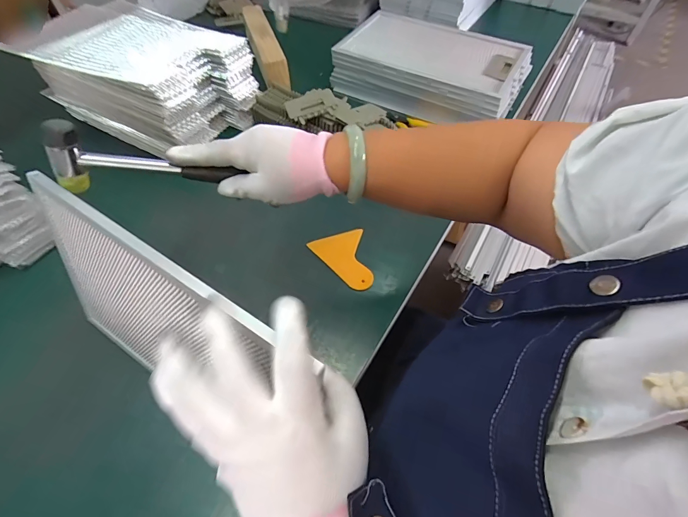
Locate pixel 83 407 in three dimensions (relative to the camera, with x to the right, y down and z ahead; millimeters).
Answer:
(-342, 195, 467)

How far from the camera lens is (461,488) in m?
0.196

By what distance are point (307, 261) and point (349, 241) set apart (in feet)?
0.234

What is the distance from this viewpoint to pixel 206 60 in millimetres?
587

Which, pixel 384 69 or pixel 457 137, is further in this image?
pixel 384 69

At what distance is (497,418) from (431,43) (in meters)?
0.815

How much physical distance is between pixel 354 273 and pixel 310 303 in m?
0.083

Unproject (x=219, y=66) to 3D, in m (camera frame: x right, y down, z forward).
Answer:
(-0.206, -0.318, 0.589)

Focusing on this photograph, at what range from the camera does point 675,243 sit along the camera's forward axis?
0.608ft

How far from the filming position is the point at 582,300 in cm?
21.1

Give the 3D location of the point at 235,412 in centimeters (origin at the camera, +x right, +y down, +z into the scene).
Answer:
(-6.0, 8.4, 19.5)

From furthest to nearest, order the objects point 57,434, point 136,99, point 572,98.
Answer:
point 572,98
point 136,99
point 57,434

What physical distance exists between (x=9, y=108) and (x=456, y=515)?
119.1cm

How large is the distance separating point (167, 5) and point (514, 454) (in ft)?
3.659

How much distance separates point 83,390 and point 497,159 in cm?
57.8

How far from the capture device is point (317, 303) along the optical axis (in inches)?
20.82

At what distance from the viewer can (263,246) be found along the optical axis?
20.71 inches

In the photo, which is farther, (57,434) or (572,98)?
(572,98)

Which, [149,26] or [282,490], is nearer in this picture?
[282,490]

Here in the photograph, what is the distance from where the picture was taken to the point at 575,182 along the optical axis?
253mm

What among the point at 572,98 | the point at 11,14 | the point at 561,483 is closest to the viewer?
the point at 561,483

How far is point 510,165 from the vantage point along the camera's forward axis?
333mm

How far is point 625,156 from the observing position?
23.5 cm
